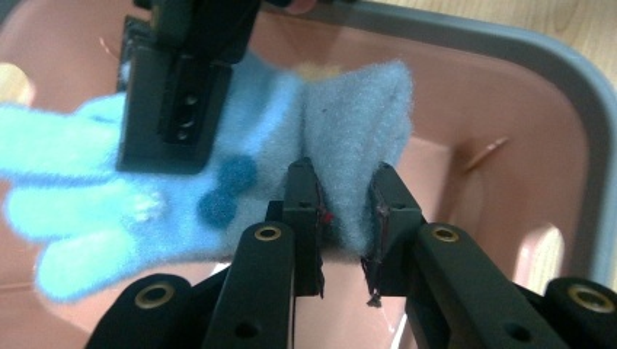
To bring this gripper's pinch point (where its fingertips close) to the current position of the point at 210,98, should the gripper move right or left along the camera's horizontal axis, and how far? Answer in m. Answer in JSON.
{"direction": "left", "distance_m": 0.045}

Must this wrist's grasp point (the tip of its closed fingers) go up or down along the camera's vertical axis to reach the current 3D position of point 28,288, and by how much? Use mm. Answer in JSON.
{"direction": "down", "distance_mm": 63}

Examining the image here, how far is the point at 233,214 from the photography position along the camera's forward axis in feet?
0.329

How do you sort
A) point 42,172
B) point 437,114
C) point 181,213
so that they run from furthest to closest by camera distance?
point 437,114
point 181,213
point 42,172

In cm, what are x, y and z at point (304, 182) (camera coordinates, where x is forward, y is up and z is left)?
(8.7, -0.2, 0.1)

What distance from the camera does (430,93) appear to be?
15.1 centimetres

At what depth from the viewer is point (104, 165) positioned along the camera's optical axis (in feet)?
0.351

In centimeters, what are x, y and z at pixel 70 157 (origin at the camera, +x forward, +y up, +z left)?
(9.9, 0.5, 7.6)

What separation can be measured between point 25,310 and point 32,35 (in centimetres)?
15.6

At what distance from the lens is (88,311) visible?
19.4cm

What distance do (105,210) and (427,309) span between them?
104mm

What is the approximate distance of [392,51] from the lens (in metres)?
0.137

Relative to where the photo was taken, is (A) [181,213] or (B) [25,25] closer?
(A) [181,213]

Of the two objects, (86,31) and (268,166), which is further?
(86,31)

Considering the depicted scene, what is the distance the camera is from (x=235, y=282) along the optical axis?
0.055 meters

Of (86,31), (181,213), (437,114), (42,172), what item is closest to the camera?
(42,172)

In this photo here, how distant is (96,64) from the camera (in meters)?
0.205

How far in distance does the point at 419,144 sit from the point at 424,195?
31 mm

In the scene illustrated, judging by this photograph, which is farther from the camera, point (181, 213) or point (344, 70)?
point (344, 70)

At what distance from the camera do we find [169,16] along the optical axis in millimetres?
94

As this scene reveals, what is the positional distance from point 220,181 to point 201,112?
2.6 centimetres

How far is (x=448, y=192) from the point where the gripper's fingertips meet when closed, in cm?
9.6

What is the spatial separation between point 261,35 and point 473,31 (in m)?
0.098

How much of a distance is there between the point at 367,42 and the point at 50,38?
17.7cm

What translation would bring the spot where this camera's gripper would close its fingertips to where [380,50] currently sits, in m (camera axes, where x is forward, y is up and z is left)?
(0.024, 0.062, -0.022)

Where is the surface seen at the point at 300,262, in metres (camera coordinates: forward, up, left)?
(0.075, -0.021, 0.002)

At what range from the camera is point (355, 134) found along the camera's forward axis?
9.0 centimetres
